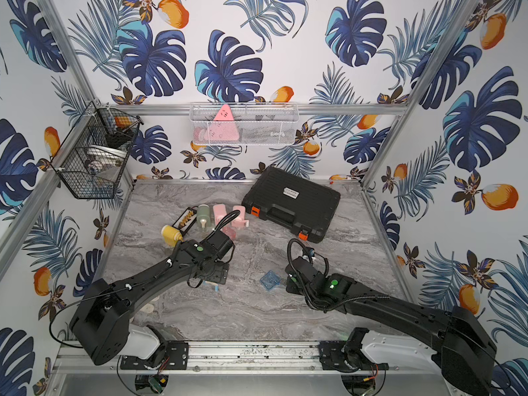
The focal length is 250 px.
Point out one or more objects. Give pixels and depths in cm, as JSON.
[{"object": "green pencil sharpener", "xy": [204, 220], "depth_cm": 101.9}, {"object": "blue transparent tray", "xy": [269, 279], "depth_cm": 92.1}, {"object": "black plastic tool case", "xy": [314, 208], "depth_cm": 104.9}, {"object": "black yellow small box", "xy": [186, 220], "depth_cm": 107.3}]
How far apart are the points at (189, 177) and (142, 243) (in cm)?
43.3
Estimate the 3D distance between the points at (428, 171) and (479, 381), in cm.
67.5
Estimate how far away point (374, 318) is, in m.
0.529
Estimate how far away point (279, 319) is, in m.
0.836
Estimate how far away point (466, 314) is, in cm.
44.0
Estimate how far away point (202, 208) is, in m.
1.050
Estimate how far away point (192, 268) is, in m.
0.562
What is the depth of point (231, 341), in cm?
79.7
